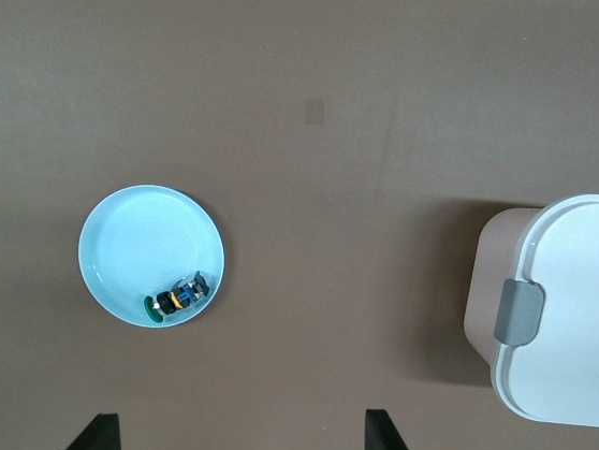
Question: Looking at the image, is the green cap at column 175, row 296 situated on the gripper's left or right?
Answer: left

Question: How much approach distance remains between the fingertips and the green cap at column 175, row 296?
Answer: ~35.2cm

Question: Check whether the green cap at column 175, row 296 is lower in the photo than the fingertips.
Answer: no

